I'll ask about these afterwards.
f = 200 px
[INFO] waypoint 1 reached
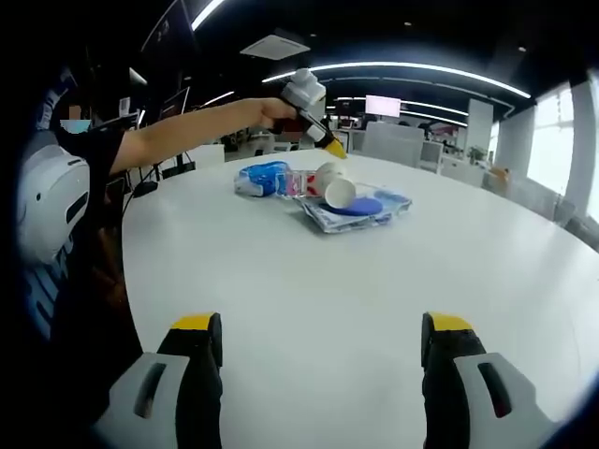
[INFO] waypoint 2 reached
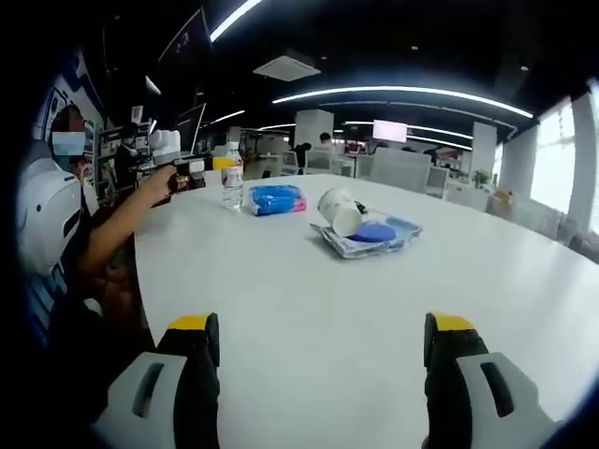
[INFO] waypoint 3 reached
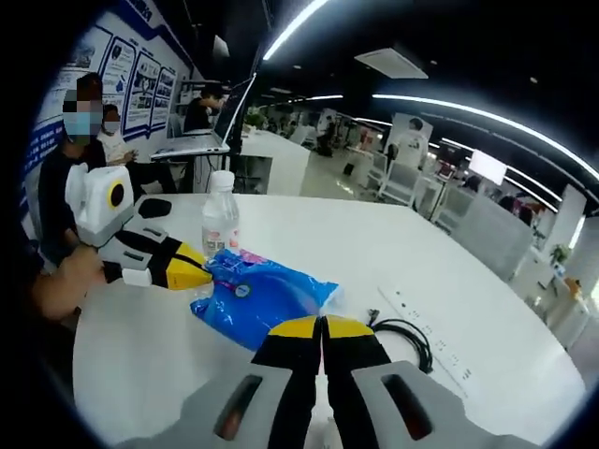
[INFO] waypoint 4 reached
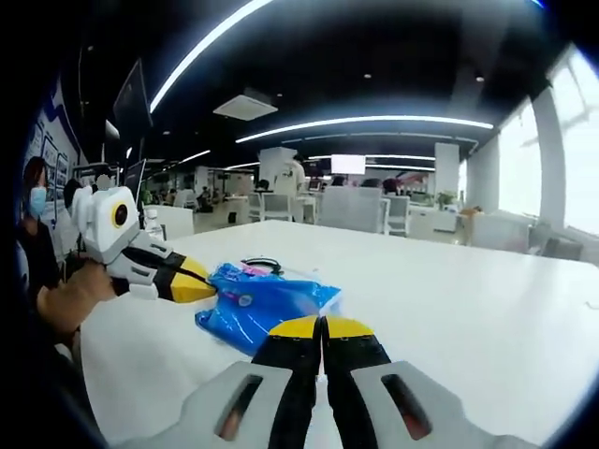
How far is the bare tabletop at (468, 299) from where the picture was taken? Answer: 13.4 inches.
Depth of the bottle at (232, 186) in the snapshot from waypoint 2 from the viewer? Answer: 18.6 inches.
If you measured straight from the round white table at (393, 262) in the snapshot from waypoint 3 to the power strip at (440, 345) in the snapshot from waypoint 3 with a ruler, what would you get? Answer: 9.8 inches.
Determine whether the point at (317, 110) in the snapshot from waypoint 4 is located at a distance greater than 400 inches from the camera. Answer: No.
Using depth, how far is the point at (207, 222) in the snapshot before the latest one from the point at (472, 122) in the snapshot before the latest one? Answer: 219.9 inches.
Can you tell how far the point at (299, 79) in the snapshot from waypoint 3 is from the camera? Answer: 176.1 inches.
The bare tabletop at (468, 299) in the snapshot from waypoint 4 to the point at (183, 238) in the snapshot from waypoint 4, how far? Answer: 42.3 inches.
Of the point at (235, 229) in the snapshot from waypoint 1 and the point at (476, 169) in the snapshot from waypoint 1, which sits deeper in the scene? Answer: The point at (476, 169) in the snapshot from waypoint 1.
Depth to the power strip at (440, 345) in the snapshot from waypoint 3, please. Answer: 10.2 inches.
